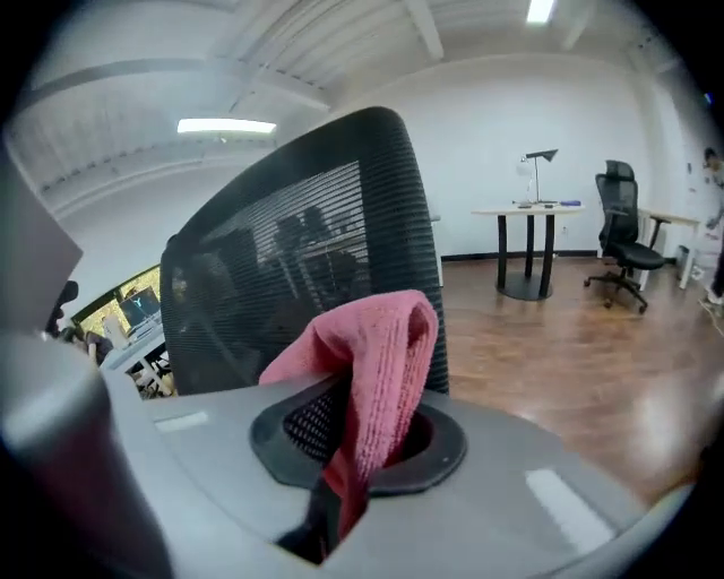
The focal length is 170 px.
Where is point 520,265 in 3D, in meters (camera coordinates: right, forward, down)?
(1.820, 1.551, -0.231)

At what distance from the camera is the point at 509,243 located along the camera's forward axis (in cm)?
170.5

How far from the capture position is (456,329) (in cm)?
109.6

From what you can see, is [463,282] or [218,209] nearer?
[218,209]

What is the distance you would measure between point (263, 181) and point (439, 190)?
2248 millimetres

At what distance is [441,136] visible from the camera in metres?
1.49

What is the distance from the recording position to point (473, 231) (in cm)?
186.1

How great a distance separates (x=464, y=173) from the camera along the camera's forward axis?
159.4cm

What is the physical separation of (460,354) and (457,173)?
1.93 meters

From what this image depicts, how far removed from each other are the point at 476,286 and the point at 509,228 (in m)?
0.96

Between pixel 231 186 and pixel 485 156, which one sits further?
pixel 485 156

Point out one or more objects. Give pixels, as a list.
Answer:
- cloth (379, 363)

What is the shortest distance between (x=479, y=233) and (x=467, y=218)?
234mm

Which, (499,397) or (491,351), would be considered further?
(491,351)

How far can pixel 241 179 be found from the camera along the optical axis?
14.2 centimetres

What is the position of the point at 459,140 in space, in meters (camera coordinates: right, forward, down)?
(1.090, 1.428, -1.634)

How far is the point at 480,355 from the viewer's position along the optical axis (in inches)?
33.17

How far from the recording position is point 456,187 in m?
1.71
